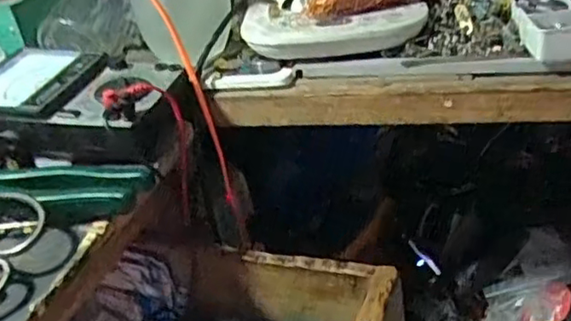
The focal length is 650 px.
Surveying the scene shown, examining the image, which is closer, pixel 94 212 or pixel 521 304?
pixel 94 212

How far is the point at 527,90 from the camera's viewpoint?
504mm

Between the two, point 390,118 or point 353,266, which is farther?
point 390,118

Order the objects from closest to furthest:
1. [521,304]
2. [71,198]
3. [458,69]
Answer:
[71,198], [458,69], [521,304]

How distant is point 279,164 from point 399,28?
0.322m

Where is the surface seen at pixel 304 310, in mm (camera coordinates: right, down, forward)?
(17, 125, 537)

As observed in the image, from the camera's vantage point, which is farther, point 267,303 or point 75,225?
point 267,303

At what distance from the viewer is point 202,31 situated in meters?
0.618

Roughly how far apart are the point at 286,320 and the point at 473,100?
24.2 centimetres

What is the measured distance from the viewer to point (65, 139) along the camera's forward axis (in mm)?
519

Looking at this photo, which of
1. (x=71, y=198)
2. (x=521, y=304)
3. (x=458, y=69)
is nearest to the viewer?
(x=71, y=198)

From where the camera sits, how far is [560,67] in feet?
1.627

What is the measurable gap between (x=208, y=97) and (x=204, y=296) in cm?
17.6

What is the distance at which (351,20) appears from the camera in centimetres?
58.4

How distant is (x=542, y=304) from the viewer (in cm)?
73.8

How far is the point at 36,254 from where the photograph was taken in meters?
0.446

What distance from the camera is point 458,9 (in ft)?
1.875

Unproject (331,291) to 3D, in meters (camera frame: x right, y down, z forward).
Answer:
(0.038, 0.106, 0.516)

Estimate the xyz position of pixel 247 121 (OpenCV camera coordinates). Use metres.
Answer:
(-0.033, -0.035, 0.589)

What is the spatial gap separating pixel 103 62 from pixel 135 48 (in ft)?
0.368

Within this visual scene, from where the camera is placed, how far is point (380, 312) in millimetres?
450

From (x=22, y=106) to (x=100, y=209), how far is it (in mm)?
121

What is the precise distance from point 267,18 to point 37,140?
0.226 meters
